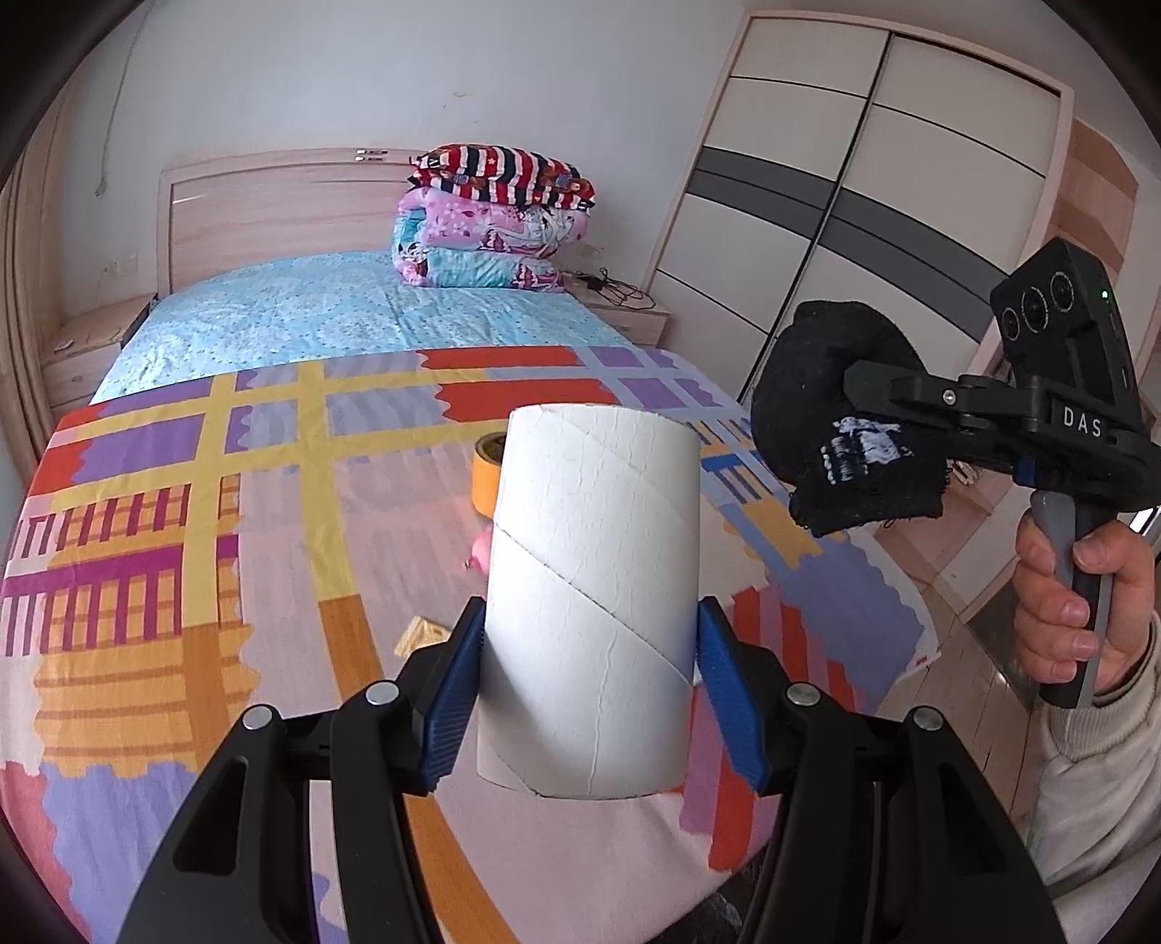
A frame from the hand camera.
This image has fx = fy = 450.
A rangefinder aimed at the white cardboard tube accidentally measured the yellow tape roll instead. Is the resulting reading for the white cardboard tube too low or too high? too high
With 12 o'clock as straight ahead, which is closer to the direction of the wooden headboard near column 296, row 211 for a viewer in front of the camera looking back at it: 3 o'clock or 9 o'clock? 3 o'clock
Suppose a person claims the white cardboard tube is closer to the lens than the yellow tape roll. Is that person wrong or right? right
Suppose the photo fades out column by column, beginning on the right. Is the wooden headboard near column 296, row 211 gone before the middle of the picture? no
